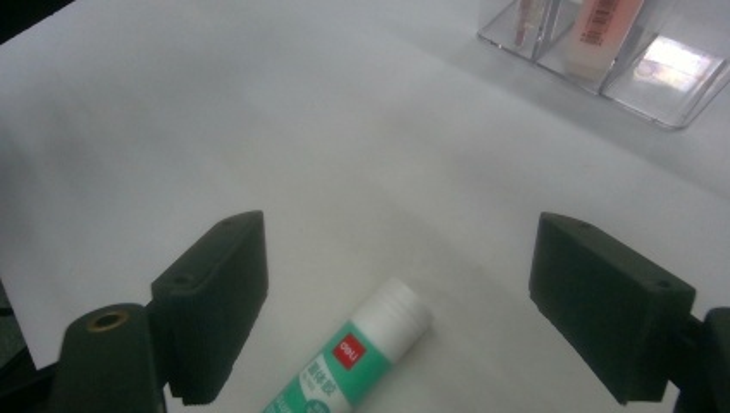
| nearest to cam (the glue stick at (353, 362)|the spot at pixel (216, 140)) | The glue stick at (353, 362) |
| nearest to cam (the spot at pixel (266, 104)|the spot at pixel (622, 159)) | The spot at pixel (622, 159) |
| nearest to cam (the spot at pixel (228, 362)|the spot at pixel (400, 52)) | The spot at pixel (228, 362) |
| the spot at pixel (445, 50) depth estimate | 24 cm |
| the spot at pixel (52, 198) depth (from camera) | 24 cm |
| the spot at pixel (228, 362) / the glue stick at (353, 362) distance | 8 cm |
